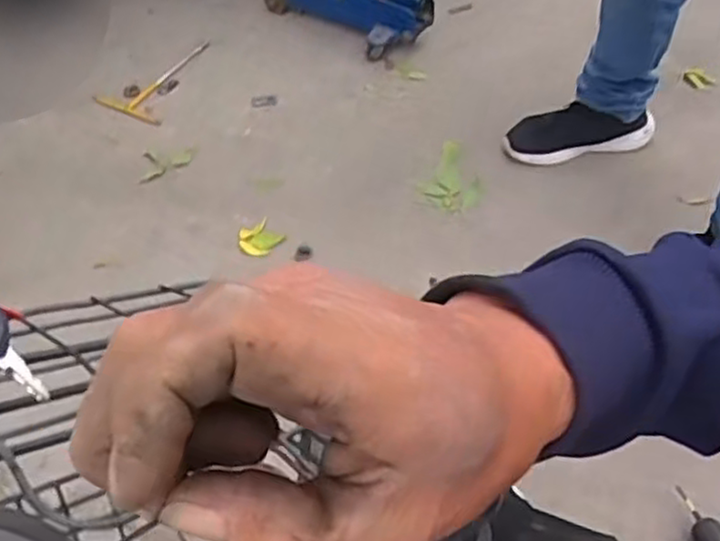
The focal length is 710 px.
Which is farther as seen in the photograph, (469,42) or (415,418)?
(469,42)

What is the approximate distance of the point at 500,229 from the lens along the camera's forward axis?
1.243 metres

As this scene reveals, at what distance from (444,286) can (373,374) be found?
11.5 centimetres

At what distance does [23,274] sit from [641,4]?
106.7 cm

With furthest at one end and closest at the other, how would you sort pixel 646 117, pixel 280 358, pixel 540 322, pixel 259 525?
pixel 646 117
pixel 540 322
pixel 259 525
pixel 280 358

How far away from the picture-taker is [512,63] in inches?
58.23

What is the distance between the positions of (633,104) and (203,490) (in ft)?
4.149

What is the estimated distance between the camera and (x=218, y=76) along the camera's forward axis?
56.33 inches

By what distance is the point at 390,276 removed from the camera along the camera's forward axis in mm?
1179

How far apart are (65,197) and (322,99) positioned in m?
0.537

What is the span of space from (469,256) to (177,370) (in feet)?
3.628

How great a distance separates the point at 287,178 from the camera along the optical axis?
127.6 centimetres

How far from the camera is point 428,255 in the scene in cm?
120.3

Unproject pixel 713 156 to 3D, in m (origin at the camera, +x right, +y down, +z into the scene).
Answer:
(0.633, -0.207, 1.289)

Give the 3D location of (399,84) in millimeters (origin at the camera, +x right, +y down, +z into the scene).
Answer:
(82, -389, 1456)

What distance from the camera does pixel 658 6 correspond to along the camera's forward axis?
3.614 ft

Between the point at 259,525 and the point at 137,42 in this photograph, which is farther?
the point at 137,42

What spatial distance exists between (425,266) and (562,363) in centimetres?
97.0

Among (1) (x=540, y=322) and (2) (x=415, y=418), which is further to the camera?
(1) (x=540, y=322)

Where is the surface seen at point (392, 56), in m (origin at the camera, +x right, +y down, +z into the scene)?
(0.070, -0.455, 1.473)

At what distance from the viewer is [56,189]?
1260 mm

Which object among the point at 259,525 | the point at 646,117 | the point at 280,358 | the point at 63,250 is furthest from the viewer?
the point at 646,117

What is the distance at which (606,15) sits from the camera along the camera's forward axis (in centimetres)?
111.8
